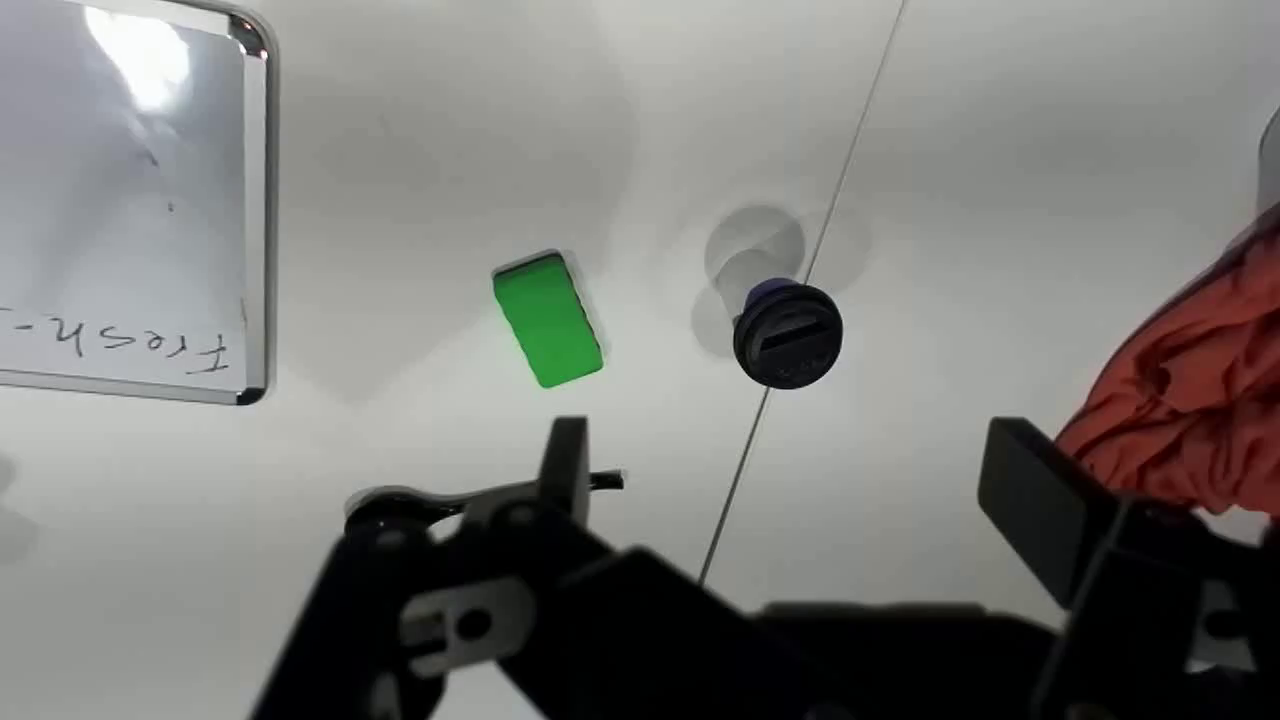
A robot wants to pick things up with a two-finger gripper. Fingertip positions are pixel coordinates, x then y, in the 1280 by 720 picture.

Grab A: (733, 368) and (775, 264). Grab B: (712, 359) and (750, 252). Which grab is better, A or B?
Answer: A

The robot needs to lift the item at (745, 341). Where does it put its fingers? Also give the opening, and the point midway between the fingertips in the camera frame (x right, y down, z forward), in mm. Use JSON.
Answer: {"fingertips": [[725, 356], [832, 286]], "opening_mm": 90, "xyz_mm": [95, -29, 525]}

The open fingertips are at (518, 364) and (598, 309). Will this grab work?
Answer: Yes

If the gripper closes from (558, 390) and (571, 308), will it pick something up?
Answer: No

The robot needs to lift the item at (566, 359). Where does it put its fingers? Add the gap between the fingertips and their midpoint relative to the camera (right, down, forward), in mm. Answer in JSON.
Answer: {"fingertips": [[504, 335], [594, 301]], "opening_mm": 76, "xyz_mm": [-75, -35, 576]}

